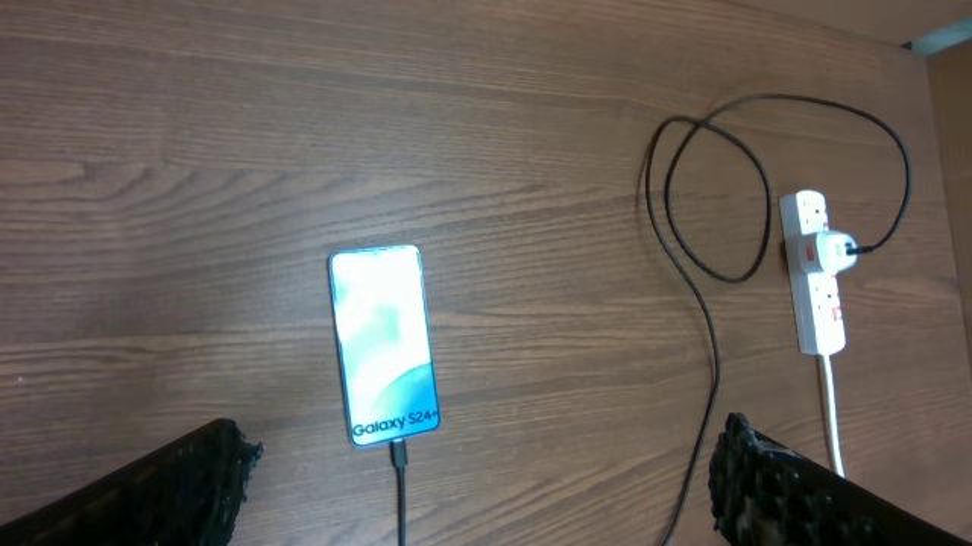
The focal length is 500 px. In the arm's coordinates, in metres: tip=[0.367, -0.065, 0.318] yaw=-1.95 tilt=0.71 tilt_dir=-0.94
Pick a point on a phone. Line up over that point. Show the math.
Phone: pixel (375, 273)
Going straight down, the gripper lands at: (314, 362)
Offset right in the image ≈ 0.044 m
Offset up in the image ≈ 0.073 m
Image right, in the arm's axes = (cos(yaw), sin(yaw)) = (cos(-1.95), sin(-1.95)) = (-0.370, -0.929)
Image up, in the arm's axes = (-sin(yaw), cos(yaw)) = (0.929, -0.370)
Move = offset right × image right + offset up × image up = 0.044 × (-0.370, -0.929) + 0.073 × (0.929, -0.370) = (0.052, -0.068) m
Target = tip + move = (0.367, -0.065) + (0.052, -0.068) = (0.419, -0.133) m
Distance to move = √(0.052² + (-0.068)²) = 0.086 m
Already lined up (within 0.02 m)? 0.086 ≥ 0.02, so no
